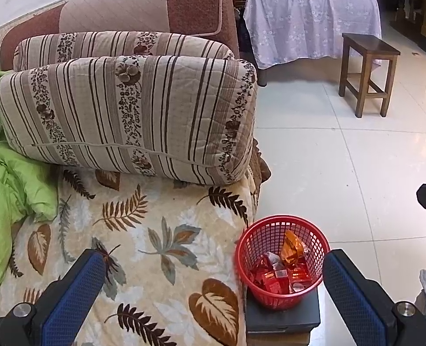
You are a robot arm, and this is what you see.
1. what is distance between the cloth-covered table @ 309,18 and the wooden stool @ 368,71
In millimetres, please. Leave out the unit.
585
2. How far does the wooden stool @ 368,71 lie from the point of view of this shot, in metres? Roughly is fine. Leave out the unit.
1.38
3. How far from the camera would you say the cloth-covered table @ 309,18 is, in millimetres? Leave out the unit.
1604
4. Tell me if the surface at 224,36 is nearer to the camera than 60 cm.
No
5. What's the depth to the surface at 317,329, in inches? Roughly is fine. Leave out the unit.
30
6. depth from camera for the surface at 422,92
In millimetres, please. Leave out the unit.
1792
